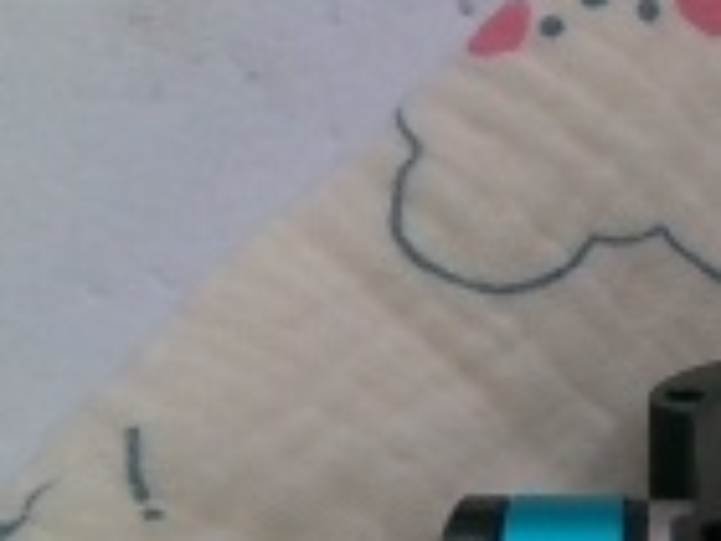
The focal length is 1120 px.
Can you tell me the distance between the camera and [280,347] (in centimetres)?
10.6

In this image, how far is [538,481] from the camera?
4.08 inches

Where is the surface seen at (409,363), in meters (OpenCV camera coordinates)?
(0.005, 0.009, 0.107)

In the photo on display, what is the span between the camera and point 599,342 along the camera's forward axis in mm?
110

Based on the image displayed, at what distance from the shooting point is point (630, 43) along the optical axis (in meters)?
0.118

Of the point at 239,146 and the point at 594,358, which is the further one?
the point at 239,146

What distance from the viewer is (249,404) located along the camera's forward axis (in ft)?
0.341

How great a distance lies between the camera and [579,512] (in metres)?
0.082

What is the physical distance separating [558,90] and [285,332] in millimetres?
37

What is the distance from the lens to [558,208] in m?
0.113

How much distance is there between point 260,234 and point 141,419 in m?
0.024

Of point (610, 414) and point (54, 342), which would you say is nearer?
point (610, 414)

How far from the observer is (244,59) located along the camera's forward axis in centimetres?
15.1

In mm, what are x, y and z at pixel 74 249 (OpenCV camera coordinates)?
(-31, -2, 139)

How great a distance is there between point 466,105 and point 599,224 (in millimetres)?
18

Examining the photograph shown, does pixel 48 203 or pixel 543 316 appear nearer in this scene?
pixel 543 316
